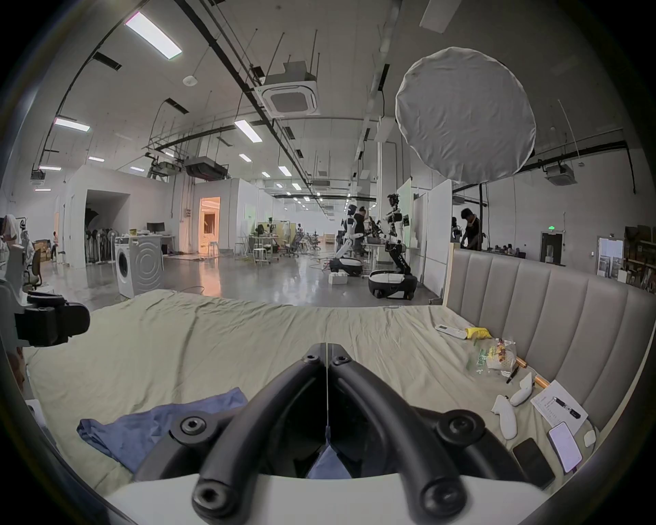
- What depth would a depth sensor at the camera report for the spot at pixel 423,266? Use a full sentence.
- The estimated depth of the spot at pixel 423,266 from the camera is 3.37 metres.
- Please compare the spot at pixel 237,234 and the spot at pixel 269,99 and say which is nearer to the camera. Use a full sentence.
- Comparing how far the spot at pixel 237,234 and the spot at pixel 269,99 are from the camera, the nearer is the spot at pixel 269,99.
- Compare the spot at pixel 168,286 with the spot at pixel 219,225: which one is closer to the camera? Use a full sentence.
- The nearer to the camera, of the spot at pixel 168,286 and the spot at pixel 219,225, is the spot at pixel 168,286.
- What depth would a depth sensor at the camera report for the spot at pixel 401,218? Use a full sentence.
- From the lens, the spot at pixel 401,218 is about 2.50 metres away.
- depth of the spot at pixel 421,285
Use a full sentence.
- The camera is separated from the spot at pixel 421,285 by 3.38 metres.
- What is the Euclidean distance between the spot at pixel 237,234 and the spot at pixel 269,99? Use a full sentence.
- The spot at pixel 237,234 and the spot at pixel 269,99 sit about 5.13 metres from each other.
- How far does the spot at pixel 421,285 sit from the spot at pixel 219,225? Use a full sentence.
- Measured point to point, the spot at pixel 219,225 and the spot at pixel 421,285 are 6.98 metres apart.
